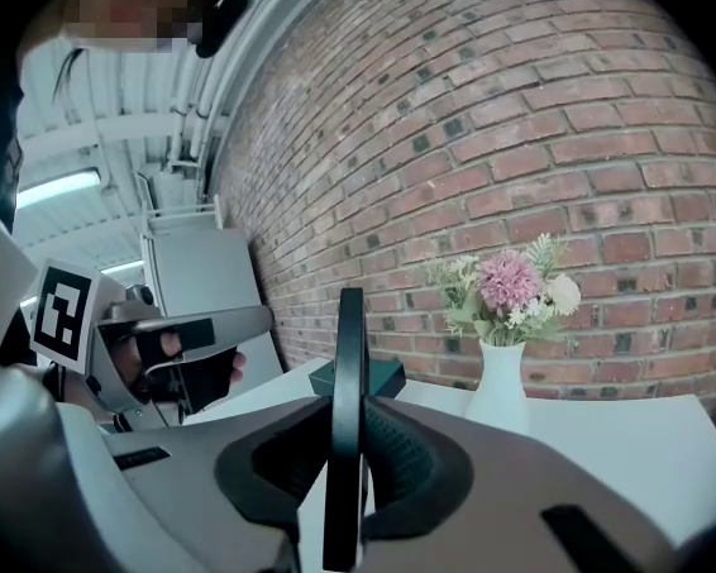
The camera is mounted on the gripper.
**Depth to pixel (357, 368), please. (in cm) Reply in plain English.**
The camera is 10.3 cm from pixel (357, 368).

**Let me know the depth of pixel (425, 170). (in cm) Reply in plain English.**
Pixel (425, 170) sits about 39.6 cm away.

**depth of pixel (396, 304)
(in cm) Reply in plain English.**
Estimated at 51.7 cm.

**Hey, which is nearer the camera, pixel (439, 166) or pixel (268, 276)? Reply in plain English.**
Pixel (439, 166) is in front.

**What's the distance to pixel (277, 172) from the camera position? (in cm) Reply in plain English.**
Its depth is about 78.8 cm.

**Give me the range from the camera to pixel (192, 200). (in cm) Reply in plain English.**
Maybe 181.1 cm.

